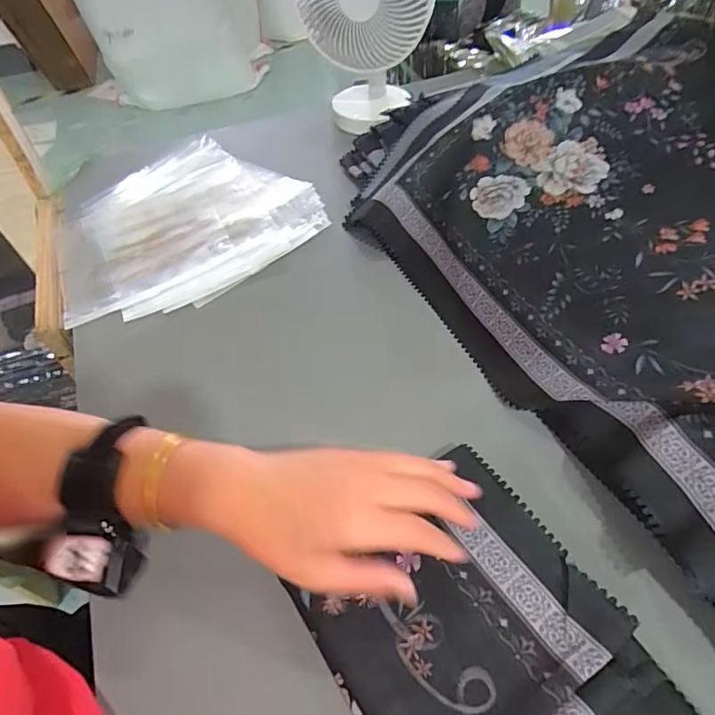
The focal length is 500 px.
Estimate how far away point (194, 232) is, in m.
0.633
